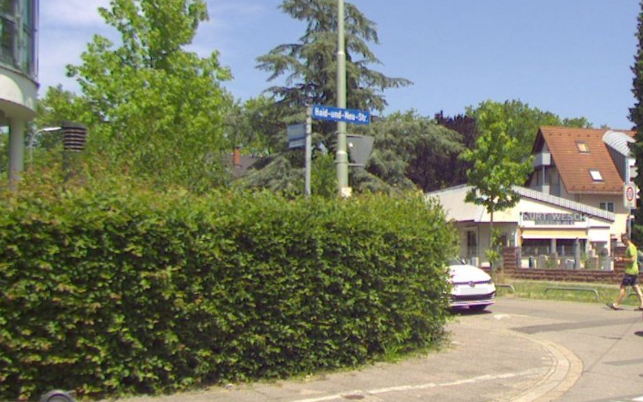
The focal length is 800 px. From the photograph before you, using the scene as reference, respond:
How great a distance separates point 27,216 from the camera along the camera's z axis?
750cm

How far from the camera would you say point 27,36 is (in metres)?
17.9

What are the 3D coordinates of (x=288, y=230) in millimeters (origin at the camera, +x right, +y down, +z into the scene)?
(-338, 313, 8739)

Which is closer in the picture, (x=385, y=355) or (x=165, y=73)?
(x=385, y=355)

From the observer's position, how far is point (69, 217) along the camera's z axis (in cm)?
757

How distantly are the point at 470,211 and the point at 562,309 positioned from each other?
65.1 feet

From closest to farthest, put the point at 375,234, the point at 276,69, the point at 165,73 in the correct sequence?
the point at 375,234, the point at 165,73, the point at 276,69

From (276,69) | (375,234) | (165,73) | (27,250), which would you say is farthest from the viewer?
(276,69)

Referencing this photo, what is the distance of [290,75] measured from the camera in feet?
247

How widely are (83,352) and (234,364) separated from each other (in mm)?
1545

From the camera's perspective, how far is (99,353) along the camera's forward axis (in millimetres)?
7722

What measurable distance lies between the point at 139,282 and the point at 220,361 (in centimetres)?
123

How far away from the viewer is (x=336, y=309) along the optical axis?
29.8 feet

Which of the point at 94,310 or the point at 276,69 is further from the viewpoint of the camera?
the point at 276,69

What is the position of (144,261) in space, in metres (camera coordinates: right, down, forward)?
(-1.65, 0.56, 7.88)

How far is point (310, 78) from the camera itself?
76.9 m

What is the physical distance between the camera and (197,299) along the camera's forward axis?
7.88 meters

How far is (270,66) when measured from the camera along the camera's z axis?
75.3 m

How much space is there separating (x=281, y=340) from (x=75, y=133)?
587 inches

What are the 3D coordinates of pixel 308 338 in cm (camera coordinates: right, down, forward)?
(-13, 146, 892)

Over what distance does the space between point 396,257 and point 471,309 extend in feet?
26.2

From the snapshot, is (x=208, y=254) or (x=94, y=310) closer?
(x=94, y=310)

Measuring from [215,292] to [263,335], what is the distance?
865 millimetres
